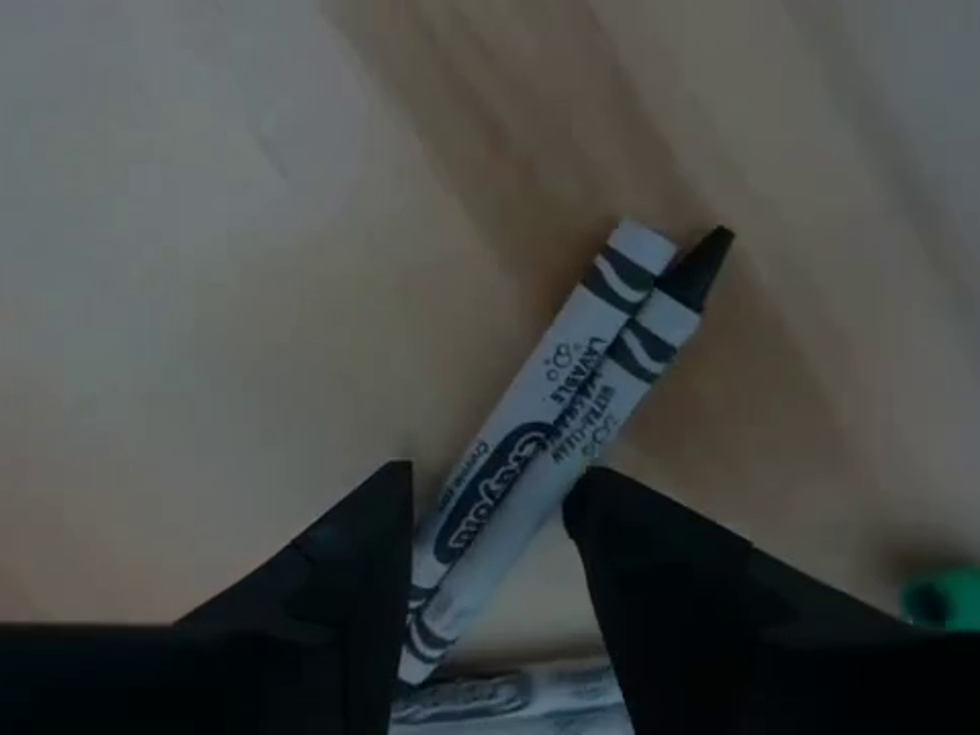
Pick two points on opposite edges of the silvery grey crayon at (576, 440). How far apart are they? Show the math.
Actual size ~ 8.9 cm
Edges: (401, 679), (729, 233)
Size in pixels = sqrt((729 - 401)**2 + (679 - 233)**2) = 554 px
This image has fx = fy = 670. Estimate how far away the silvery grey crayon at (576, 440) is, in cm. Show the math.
Distance from the camera = focal length * actual size / size in pixels = 670 * 8.9 / 554 = 10.8 cm
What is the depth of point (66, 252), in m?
0.103
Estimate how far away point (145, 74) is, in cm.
9.4
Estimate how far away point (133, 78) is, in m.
0.094
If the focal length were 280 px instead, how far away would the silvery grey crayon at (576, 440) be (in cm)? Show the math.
Distance from the camera = focal length * actual size / size in pixels = 280 * 8.9 / 554 = 4.5 cm
